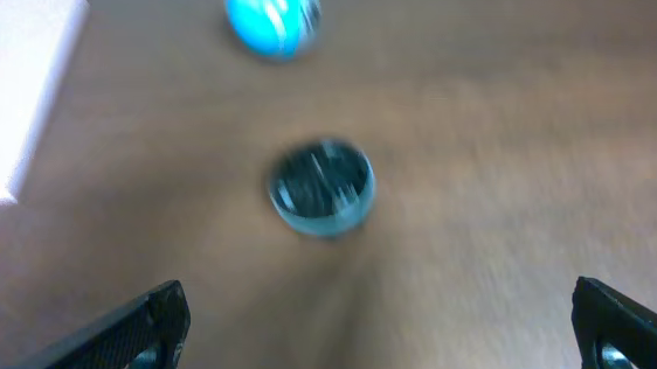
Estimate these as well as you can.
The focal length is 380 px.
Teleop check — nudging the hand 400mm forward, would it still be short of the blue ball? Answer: No.
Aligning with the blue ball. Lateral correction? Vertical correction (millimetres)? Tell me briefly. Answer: Roughly 59mm to the left and 62mm up.
